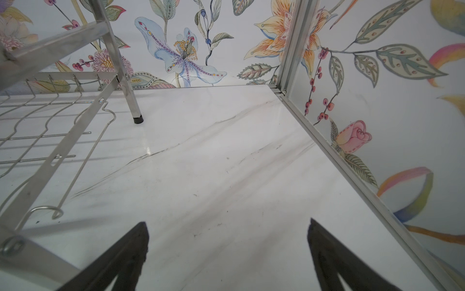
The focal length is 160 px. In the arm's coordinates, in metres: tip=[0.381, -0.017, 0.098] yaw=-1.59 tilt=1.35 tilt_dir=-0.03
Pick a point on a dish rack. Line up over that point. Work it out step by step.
Dish rack: at (36, 55)
Going straight down, the gripper lands at: (219, 275)
Error right in the image ≈ -0.136 m
Error up in the image ≈ 0.084 m
Image right, in the arm's axes = (cos(yaw), sin(yaw)) = (cos(-1.59), sin(-1.59)) = (-0.019, -1.000)
Image up, in the arm's axes = (-sin(yaw), cos(yaw)) = (1.000, -0.019)
Move = error right * image right + error up * image up = -0.136 * (-0.019, -1.000) + 0.084 * (1.000, -0.019) = (0.087, 0.134) m
Target = tip + move = (0.381, -0.017) + (0.087, 0.134) = (0.468, 0.117) m
Length of the move = sqrt(0.087^2 + 0.134^2) = 0.160 m
Already lined up (within 0.02 m)? 0.160 >= 0.02, so no
